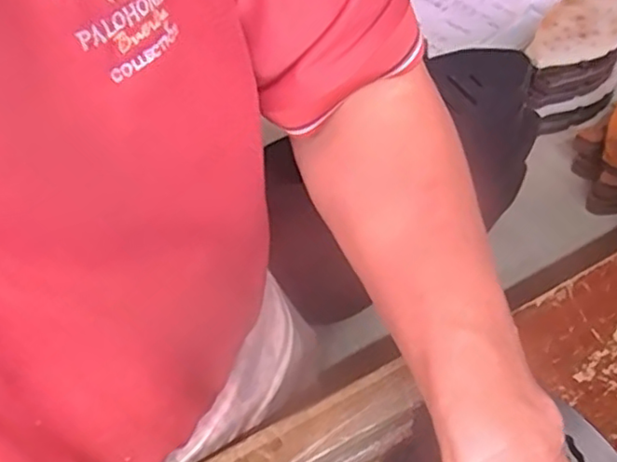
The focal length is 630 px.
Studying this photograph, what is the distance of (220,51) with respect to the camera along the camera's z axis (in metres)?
0.26

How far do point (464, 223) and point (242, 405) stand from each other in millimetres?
195

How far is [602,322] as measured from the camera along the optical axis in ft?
1.28

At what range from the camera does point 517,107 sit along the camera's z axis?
58.2 centimetres

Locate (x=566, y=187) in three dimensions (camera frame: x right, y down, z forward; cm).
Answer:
(30.4, -5.2, 70.7)

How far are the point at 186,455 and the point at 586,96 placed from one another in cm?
63.5

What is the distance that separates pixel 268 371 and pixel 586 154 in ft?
1.53

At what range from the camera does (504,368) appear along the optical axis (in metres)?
0.25

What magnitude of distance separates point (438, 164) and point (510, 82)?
0.32 metres

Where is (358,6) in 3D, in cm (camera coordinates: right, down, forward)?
(2.5, -9.9, 29.4)

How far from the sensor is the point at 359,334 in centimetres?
62.5

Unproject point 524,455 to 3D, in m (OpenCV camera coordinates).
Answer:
(0.086, 0.090, 0.235)

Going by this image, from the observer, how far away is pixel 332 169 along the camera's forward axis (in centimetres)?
32.0

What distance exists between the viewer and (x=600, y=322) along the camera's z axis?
391 millimetres

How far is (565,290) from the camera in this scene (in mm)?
412

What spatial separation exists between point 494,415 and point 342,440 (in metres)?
0.13

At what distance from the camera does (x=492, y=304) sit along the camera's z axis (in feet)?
0.91
